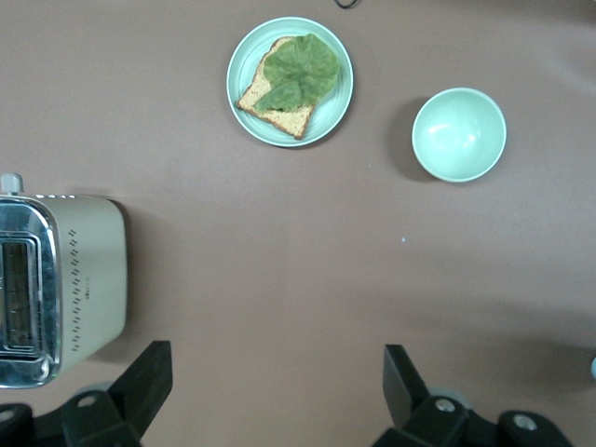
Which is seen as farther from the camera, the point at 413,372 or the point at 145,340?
the point at 145,340

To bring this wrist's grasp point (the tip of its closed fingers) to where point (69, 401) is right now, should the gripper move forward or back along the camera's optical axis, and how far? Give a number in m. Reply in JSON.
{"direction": "back", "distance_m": 0.059}

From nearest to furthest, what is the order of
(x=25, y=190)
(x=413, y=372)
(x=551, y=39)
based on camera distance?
(x=413, y=372)
(x=551, y=39)
(x=25, y=190)

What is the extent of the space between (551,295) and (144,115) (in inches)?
28.98

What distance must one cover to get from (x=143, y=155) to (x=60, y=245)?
0.700 ft

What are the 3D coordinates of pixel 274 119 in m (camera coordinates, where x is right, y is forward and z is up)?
(-0.042, 0.567, 0.170)

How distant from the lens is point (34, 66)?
1.988 feet

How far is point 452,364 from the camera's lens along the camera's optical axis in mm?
603

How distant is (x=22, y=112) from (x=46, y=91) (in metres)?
0.055

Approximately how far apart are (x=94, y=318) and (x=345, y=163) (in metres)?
0.447

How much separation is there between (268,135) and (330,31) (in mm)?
193

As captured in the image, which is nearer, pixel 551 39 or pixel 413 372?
pixel 413 372

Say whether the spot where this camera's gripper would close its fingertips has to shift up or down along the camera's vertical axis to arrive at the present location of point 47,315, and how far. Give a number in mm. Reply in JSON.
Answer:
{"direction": "down", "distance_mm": 49}

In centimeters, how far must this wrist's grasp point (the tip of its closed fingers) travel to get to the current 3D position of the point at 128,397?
6.7

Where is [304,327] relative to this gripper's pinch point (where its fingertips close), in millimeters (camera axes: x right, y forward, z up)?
(17, 449, -107)

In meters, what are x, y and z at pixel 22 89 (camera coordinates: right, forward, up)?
(-0.474, 0.610, 0.235)

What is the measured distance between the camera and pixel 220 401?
632 mm

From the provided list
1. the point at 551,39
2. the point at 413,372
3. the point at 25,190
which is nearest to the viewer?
the point at 413,372

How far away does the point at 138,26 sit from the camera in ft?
1.940

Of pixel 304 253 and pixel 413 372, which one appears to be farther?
pixel 304 253

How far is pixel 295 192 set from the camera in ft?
1.958

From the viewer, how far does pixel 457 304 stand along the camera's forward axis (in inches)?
23.42

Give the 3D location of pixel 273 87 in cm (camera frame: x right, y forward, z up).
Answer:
(-4.3, 55.8, 21.8)

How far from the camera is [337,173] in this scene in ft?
1.939

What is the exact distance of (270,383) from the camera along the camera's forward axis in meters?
0.624

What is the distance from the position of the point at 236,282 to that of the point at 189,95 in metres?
0.322

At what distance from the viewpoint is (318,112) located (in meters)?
0.577
